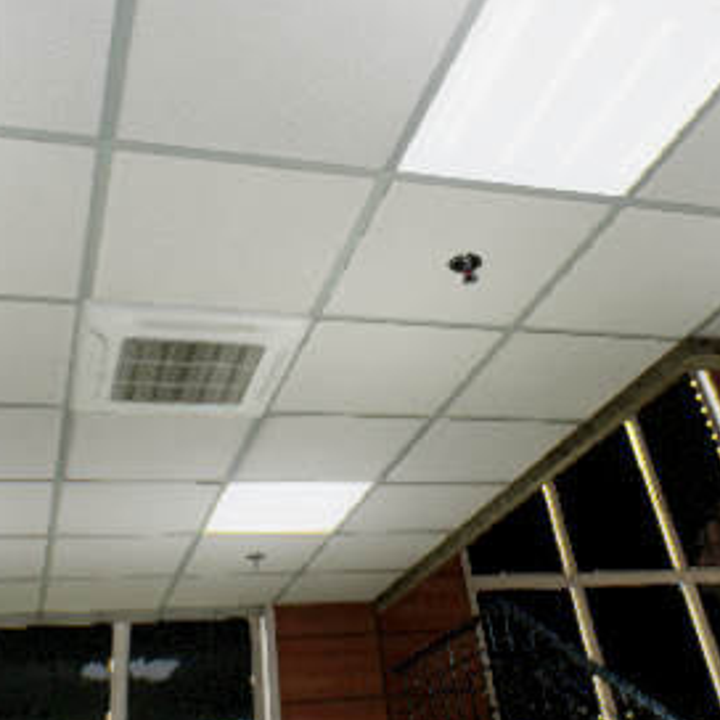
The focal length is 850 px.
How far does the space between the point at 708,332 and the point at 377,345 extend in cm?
172

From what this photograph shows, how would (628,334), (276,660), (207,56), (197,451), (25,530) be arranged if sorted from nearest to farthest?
(207,56), (628,334), (197,451), (25,530), (276,660)

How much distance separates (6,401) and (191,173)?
1.95 m

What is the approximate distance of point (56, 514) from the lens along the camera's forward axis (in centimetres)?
570

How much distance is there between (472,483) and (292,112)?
3912mm

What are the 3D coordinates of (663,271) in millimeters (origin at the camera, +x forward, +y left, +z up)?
(3878, -1357, 425)

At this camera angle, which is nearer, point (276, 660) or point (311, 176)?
point (311, 176)

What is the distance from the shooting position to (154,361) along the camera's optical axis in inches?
154

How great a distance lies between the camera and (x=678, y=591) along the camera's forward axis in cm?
1002

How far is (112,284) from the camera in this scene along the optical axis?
3425 millimetres

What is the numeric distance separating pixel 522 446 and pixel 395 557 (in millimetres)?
2264

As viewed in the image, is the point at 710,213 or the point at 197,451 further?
the point at 197,451

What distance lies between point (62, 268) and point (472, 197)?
163 cm

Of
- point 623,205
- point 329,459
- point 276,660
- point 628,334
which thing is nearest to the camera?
point 623,205

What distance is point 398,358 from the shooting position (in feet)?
14.2

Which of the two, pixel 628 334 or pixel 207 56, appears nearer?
pixel 207 56

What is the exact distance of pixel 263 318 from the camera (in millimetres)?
3757

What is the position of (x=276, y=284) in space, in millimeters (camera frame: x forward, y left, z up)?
(3578, 359, 337)

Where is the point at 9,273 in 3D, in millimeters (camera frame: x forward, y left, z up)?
(3271, 1383, 349)

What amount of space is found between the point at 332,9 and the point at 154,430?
9.69ft

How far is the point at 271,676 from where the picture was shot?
804 cm

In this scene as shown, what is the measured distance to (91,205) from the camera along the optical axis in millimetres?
2979

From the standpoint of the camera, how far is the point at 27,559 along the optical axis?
6.39 metres
